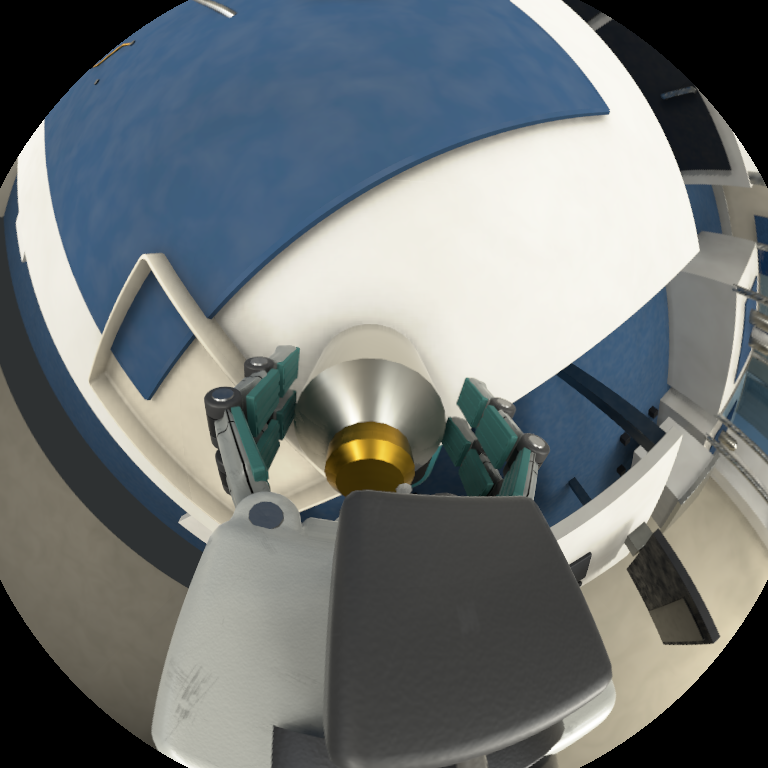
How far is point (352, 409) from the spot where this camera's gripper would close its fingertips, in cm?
3.1

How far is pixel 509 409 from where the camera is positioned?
0.399ft

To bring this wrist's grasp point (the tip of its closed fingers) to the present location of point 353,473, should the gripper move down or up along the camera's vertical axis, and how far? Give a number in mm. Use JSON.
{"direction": "down", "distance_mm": 26}

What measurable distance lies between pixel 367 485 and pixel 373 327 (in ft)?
0.381

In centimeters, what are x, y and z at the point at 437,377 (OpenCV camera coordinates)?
(4.6, -0.6, 21.9)

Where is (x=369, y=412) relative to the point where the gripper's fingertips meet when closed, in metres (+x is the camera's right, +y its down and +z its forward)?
(-0.003, 0.001, -0.030)

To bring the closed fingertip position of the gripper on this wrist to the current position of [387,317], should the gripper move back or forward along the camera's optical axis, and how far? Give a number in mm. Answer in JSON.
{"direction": "forward", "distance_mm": 46}

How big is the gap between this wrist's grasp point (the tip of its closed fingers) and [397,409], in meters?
0.028

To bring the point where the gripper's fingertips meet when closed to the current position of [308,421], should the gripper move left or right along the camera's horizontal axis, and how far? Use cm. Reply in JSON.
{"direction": "left", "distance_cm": 3.6}

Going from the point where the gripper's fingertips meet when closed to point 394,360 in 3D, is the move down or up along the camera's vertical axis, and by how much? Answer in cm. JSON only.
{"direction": "up", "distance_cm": 2.4}

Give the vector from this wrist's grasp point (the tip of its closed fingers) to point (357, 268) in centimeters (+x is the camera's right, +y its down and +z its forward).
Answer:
(-1.6, -9.7, 2.9)

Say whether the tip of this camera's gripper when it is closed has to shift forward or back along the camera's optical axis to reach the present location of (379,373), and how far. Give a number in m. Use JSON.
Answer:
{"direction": "back", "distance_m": 0.024}

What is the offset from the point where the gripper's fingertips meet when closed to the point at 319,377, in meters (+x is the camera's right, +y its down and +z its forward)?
(-0.029, -0.016, -0.021)

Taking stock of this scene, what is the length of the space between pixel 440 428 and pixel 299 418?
7.9 centimetres

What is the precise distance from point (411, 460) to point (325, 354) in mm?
88

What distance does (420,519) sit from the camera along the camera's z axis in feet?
0.094

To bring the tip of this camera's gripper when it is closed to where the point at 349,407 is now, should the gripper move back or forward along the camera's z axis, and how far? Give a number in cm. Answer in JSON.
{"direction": "back", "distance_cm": 2.9}

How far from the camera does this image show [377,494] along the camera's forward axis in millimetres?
32

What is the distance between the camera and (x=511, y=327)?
0.663 feet

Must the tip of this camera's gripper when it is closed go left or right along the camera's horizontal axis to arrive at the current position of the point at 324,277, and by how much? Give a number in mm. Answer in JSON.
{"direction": "left", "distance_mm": 41}
